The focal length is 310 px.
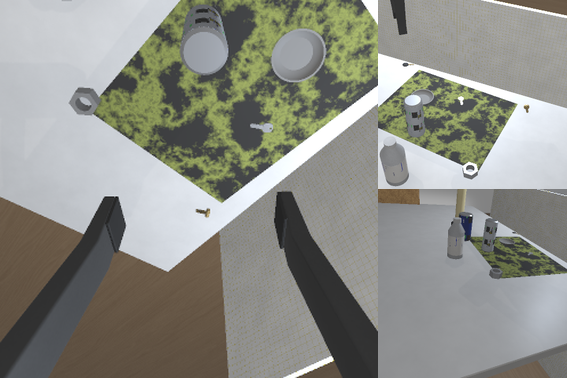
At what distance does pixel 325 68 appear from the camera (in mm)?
457

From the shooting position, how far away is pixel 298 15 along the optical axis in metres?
0.406

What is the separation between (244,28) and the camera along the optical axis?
0.422 metres

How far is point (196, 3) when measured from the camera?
0.403m

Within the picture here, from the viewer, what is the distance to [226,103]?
1.655ft

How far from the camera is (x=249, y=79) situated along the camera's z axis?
1.556 feet

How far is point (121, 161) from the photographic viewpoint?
594 mm
